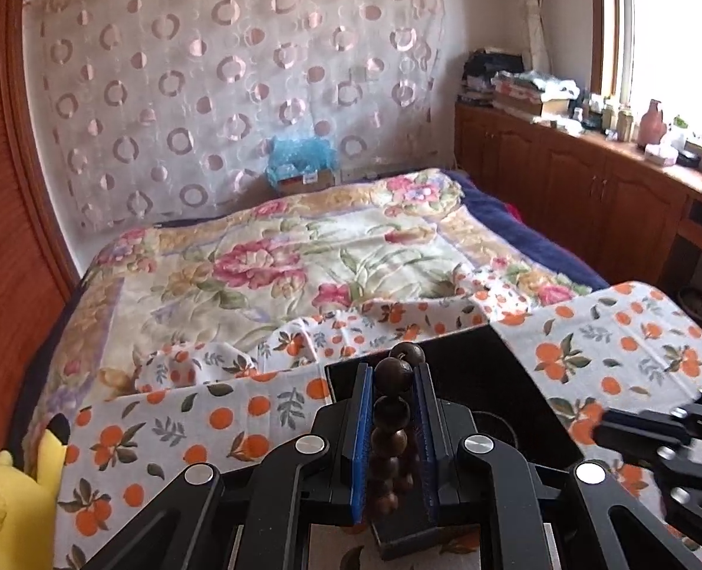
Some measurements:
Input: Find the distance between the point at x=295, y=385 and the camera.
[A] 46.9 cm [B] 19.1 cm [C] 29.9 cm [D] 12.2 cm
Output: [C] 29.9 cm
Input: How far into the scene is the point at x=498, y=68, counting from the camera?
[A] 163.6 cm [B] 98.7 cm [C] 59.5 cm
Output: [A] 163.6 cm
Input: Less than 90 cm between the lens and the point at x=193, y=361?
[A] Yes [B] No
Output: [A] Yes
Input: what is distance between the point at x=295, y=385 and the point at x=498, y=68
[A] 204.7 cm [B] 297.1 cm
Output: [A] 204.7 cm
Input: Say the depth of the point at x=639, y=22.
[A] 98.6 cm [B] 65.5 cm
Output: [A] 98.6 cm
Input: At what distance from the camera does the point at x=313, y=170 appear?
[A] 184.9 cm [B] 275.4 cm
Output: [A] 184.9 cm
